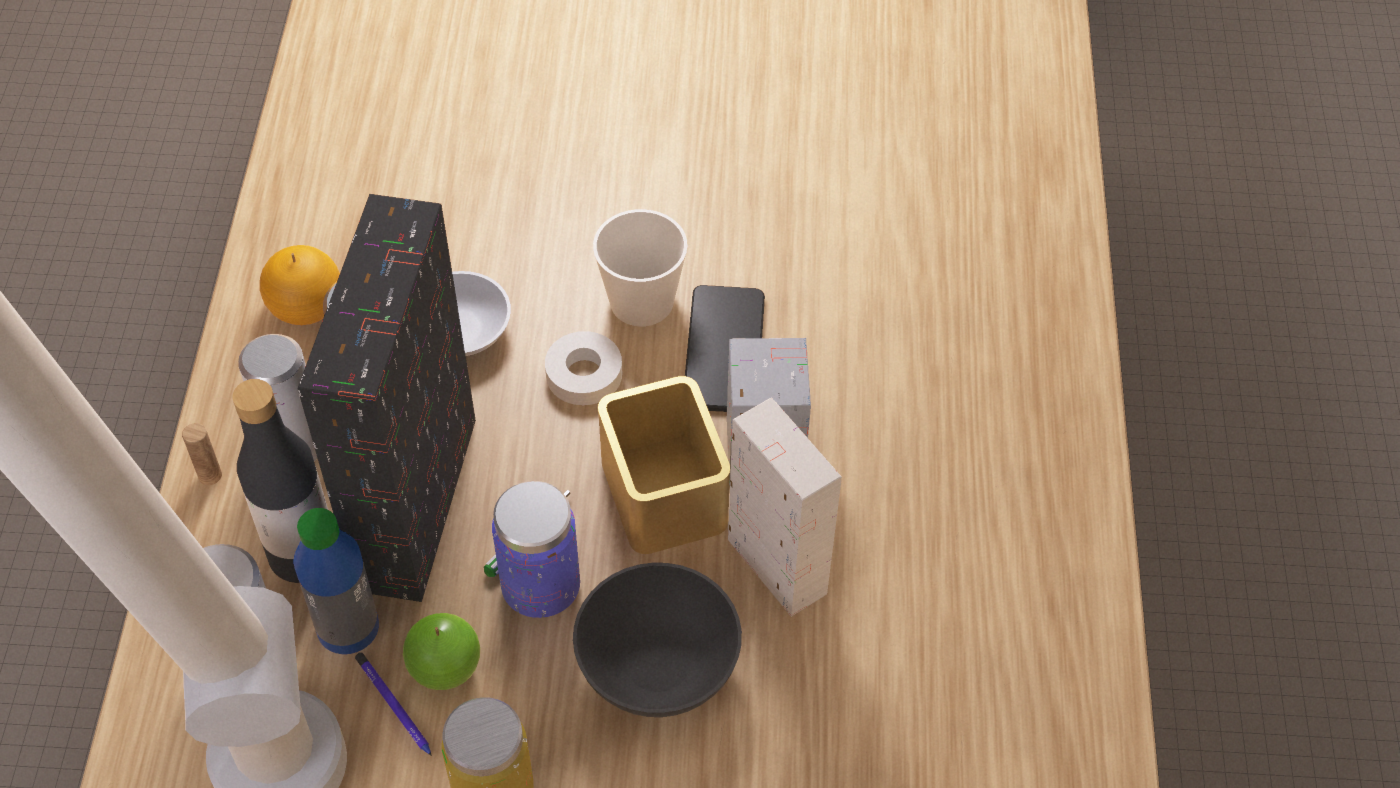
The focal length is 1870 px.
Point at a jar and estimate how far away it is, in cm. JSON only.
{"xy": [486, 746], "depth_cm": 137.8}
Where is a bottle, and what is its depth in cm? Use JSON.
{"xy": [274, 475], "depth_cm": 145.5}
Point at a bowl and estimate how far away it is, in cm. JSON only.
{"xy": [657, 639], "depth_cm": 154.4}
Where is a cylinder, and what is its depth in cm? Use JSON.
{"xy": [202, 454], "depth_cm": 159.5}
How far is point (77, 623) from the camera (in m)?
2.279
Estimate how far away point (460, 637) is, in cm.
148.8
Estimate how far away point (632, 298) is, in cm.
169.4
